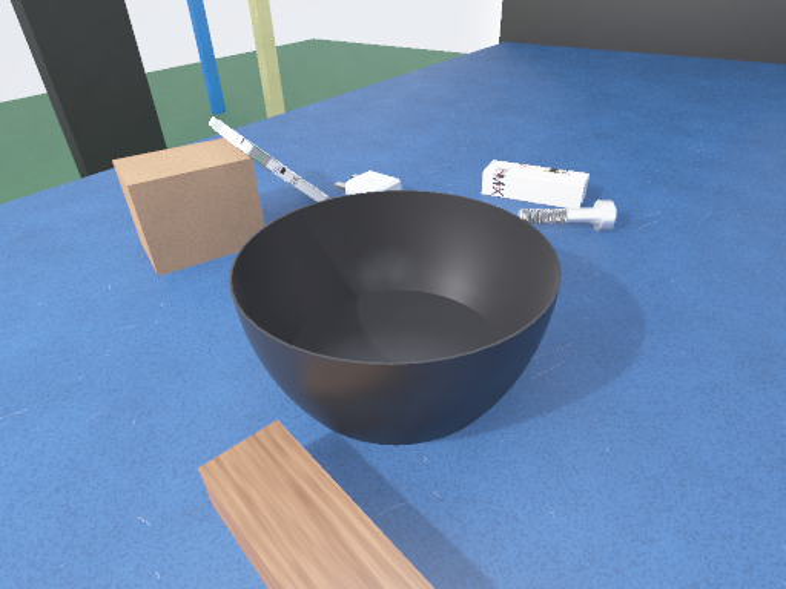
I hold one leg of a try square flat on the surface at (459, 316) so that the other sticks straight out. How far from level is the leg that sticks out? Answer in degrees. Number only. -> 90
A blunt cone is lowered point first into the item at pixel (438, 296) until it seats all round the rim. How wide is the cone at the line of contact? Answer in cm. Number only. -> 14.5
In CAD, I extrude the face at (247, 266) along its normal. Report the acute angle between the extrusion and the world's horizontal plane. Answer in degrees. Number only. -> 4
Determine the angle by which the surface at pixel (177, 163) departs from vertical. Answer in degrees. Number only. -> 90
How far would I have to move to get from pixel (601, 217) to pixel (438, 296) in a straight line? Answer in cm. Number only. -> 15.3
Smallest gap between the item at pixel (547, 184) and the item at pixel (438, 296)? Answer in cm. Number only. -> 15.3
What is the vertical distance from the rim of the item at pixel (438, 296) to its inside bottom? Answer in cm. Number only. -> 5.9
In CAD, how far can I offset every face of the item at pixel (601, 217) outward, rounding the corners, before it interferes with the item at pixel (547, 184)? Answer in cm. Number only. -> 2.1
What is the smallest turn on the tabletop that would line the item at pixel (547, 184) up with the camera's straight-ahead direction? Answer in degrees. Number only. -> 62
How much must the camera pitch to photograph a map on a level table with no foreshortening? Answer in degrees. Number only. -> 55
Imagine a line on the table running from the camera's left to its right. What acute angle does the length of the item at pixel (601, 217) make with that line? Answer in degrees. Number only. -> 1
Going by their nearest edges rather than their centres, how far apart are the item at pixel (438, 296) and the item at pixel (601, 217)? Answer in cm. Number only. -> 9.9
